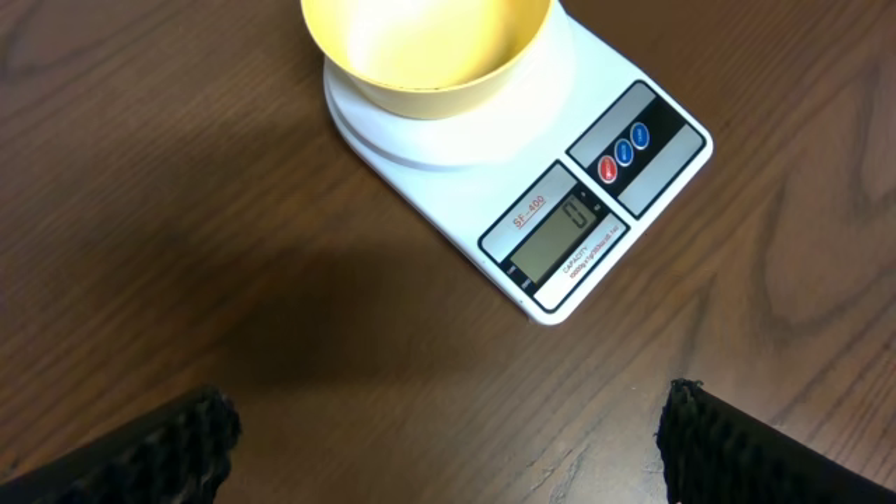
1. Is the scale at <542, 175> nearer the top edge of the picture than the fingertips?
yes
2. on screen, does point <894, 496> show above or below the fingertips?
below
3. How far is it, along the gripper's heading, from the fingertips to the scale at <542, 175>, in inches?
7
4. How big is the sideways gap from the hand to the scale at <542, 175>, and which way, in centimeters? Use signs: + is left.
-5
